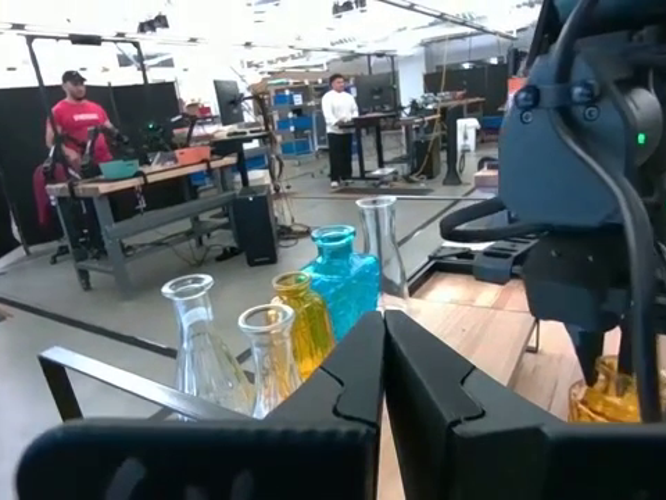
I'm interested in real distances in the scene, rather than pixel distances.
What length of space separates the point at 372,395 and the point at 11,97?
5286 mm

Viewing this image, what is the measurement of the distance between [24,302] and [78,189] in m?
1.055

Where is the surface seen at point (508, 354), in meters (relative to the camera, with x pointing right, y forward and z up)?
(0.172, 0.435, -0.103)

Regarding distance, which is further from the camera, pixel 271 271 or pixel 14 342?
pixel 271 271

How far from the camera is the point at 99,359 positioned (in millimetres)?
2450

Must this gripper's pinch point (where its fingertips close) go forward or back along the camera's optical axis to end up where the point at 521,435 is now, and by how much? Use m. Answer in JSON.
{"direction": "back", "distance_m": 0.067}

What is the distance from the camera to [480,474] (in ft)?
0.164

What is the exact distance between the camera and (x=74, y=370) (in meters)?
0.236

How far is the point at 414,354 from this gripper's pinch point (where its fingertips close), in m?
0.030

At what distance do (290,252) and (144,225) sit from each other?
1149 millimetres

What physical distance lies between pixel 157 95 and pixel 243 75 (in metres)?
1.129

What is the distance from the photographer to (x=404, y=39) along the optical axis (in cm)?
508.7

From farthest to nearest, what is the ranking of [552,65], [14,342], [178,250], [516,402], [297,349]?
[178,250] → [14,342] → [297,349] → [552,65] → [516,402]

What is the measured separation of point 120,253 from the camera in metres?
3.327

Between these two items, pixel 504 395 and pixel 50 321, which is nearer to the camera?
pixel 504 395

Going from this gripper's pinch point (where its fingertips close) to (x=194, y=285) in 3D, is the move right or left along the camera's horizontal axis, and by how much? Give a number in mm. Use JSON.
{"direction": "left", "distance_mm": 109}

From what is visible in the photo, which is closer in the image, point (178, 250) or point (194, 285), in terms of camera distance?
point (194, 285)

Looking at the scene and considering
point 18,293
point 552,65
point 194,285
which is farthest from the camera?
point 18,293

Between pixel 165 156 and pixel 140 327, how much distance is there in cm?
145.0

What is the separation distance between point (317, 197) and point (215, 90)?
1.615 meters

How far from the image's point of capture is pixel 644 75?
20.4 cm

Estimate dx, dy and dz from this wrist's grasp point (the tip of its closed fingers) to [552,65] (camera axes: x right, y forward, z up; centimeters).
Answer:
(8.4, 8.5, 10.1)

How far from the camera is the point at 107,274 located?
3585 millimetres

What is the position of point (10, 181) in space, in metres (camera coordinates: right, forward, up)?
(-3.037, 4.285, 0.647)

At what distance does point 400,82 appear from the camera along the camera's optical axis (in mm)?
5214

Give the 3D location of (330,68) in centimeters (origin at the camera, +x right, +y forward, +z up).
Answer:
(-2.2, 528.1, 212.4)

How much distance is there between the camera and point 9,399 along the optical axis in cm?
216.1
